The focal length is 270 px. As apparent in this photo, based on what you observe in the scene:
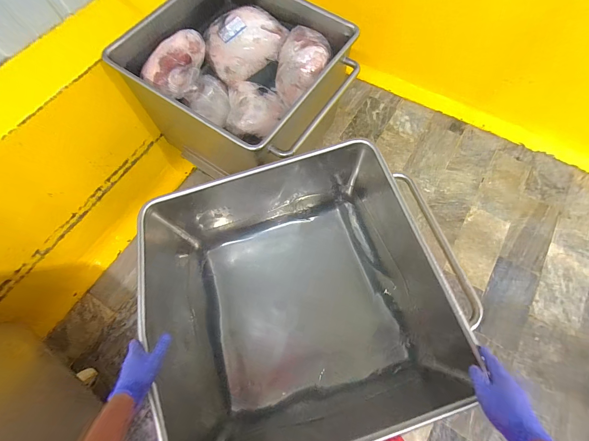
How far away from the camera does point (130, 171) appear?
4.131ft

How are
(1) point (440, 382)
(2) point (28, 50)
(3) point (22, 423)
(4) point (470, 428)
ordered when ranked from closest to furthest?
(1) point (440, 382) < (2) point (28, 50) < (4) point (470, 428) < (3) point (22, 423)

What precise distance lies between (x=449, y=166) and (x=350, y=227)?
0.851 m

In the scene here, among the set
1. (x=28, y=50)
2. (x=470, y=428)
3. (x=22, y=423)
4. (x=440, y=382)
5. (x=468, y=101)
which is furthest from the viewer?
(x=468, y=101)

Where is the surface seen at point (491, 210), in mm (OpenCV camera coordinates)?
(1014, -50, 1395)

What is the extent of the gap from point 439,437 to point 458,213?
1002 mm

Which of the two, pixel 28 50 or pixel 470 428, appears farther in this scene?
pixel 470 428

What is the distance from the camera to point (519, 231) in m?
1.362

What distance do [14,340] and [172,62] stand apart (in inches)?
51.13

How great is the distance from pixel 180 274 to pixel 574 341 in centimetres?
167.9

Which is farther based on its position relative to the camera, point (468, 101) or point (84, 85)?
point (468, 101)

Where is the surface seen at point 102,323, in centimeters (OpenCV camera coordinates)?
(-98.6, 53.1, 138.9)

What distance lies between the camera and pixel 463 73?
155.4 centimetres

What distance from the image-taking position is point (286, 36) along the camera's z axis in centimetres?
100.0

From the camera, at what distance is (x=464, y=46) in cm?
148.8

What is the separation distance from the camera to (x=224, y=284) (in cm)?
104.4

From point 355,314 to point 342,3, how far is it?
1.628 meters

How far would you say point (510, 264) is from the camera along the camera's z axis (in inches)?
51.36

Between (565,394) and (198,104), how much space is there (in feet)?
6.099

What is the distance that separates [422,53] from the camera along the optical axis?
1.591 metres

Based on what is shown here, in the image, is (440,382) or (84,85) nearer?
(440,382)

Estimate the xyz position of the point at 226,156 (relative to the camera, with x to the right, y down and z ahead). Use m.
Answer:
(-0.351, -0.329, 1.389)

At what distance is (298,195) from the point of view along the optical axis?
3.103 ft
